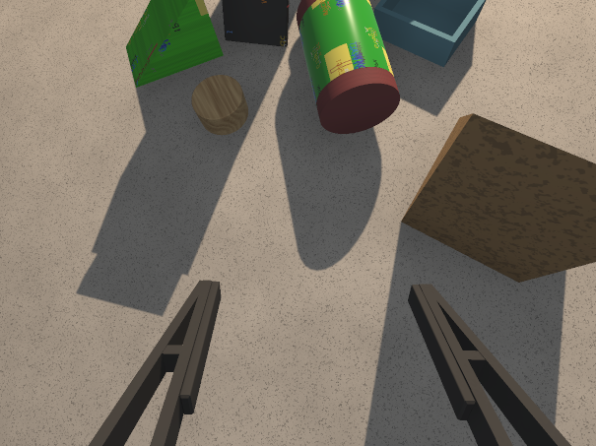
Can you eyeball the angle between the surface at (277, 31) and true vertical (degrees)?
Roughly 31 degrees.
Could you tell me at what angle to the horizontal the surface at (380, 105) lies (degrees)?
Roughly 90 degrees.
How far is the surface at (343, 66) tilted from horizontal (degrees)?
Roughly 18 degrees.
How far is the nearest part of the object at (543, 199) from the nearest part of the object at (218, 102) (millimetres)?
Roughly 169 mm.
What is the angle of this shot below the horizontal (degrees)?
Roughly 72 degrees.
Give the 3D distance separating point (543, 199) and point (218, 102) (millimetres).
Roughly 254 mm.
